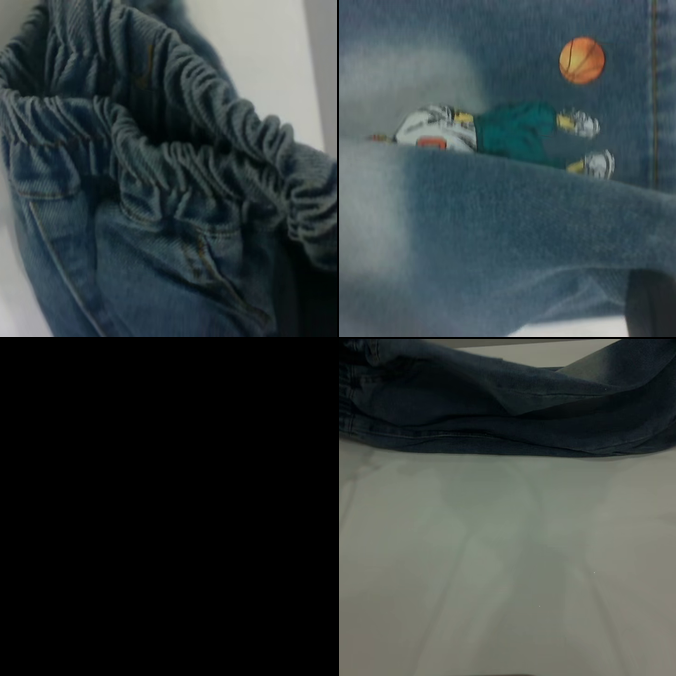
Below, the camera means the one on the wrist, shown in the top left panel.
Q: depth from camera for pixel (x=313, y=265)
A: 0.11m.
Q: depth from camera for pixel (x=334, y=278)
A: 0.11m.
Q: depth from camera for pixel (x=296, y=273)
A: 0.11m.
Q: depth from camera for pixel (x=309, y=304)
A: 0.09m.
